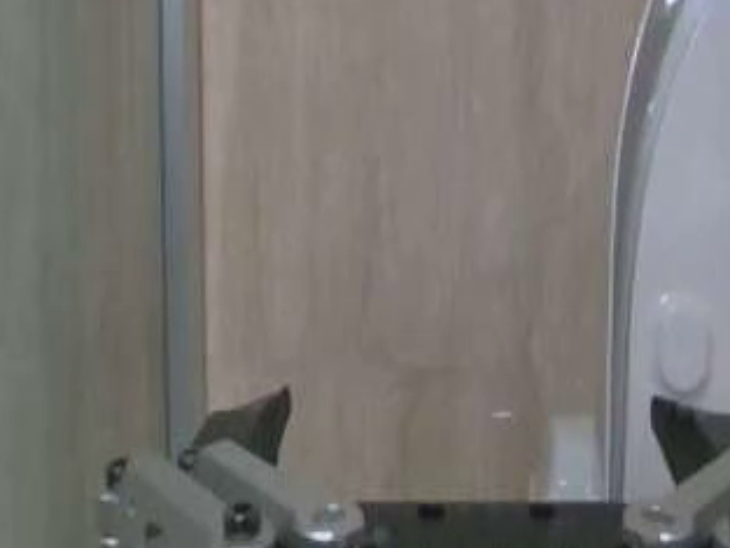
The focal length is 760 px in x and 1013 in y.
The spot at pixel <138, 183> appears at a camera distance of 801 mm.
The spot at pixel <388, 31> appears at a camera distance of 796 mm.
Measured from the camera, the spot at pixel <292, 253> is 832 mm away.
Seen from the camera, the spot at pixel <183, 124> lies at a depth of 831 mm.
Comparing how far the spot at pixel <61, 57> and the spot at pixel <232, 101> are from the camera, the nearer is the spot at pixel <61, 57>.
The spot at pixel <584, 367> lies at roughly 797 mm from the camera.
